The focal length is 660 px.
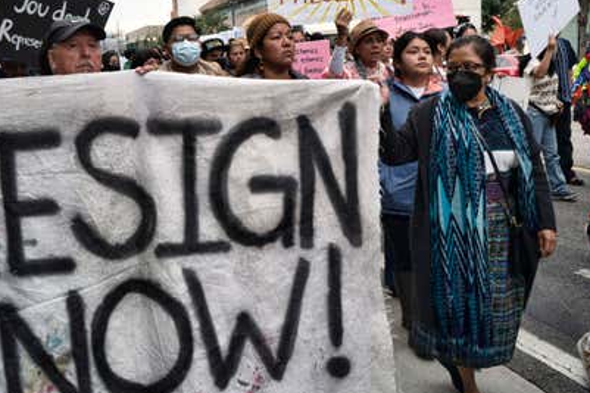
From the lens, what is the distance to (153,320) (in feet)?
7.97

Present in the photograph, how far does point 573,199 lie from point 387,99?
4.68 meters

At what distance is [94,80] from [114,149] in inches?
10.1

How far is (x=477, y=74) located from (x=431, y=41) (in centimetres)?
263

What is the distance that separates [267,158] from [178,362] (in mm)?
822

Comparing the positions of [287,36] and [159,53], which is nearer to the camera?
[287,36]

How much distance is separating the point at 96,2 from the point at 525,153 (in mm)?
2863

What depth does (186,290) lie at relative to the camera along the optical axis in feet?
8.01

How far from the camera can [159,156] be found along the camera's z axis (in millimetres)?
2417

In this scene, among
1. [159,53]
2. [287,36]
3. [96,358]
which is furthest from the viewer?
[159,53]

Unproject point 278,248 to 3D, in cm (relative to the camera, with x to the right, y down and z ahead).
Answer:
(-6, 20, 254)

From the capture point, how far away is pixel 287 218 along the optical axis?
2.55 meters

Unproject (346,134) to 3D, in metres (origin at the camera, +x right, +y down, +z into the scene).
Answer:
(0.21, -0.25, 2.61)

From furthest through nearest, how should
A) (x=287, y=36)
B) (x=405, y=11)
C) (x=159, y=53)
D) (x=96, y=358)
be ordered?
(x=159, y=53) → (x=405, y=11) → (x=287, y=36) → (x=96, y=358)

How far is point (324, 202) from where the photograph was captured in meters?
2.59

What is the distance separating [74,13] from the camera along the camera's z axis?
4.04m

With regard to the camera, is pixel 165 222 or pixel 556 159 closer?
pixel 165 222

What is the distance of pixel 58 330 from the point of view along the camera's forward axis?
2338 millimetres

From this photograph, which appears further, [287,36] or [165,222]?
[287,36]

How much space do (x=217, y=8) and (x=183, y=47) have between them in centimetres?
5357

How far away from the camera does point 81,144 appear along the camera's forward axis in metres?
2.34

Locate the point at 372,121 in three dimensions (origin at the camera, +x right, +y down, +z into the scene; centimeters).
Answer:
(31, -30, 263)

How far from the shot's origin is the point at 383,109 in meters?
2.83
